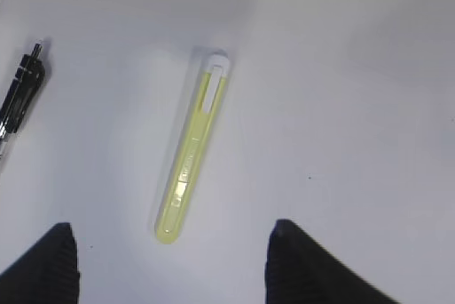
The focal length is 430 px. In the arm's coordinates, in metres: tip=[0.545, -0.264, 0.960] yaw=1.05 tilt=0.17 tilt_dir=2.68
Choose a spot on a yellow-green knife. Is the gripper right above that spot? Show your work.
Yellow-green knife: at (198, 128)
Going straight down, the gripper lands at: (166, 115)
Offset right in the picture ≈ 0.020 m
Offset up in the picture ≈ -0.007 m
Picture right, in the arm's axes = (cos(yaw), sin(yaw)) = (cos(1.05), sin(1.05)) = (0.498, 0.867)
Picture up, in the arm's axes = (-sin(yaw), cos(yaw)) = (-0.867, 0.498)
Move = offset right * picture right + offset up * picture up = 0.020 * (0.498, 0.867) + (-0.007) * (-0.867, 0.498) = (0.016, 0.014) m
Target = tip + move = (0.545, -0.264) + (0.016, 0.014) = (0.561, -0.250) m
Length of the move = sqrt(0.016^2 + 0.014^2) = 0.021 m
Lined up (within 0.02 m)? 0.021 >= 0.02, so no
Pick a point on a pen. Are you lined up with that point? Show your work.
Pen: at (30, 75)
Going straight down, the gripper lands at: (166, 115)
Offset right in the picture ≈ -0.083 m
Offset up in the picture ≈ 0.026 m
Picture right, in the arm's axes = (cos(yaw), sin(yaw)) = (cos(1.05), sin(1.05)) = (0.498, 0.867)
Picture up, in the arm's axes = (-sin(yaw), cos(yaw)) = (-0.867, 0.498)
Move = offset right * picture right + offset up * picture up = -0.083 * (0.498, 0.867) + 0.026 * (-0.867, 0.498) = (-0.064, -0.059) m
Target = tip + move = (0.545, -0.264) + (-0.064, -0.059) = (0.481, -0.323) m
Length of the move = sqrt((-0.064)^2 + (-0.059)^2) = 0.087 m
Lined up (within 0.02 m)? 0.087 >= 0.02, so no
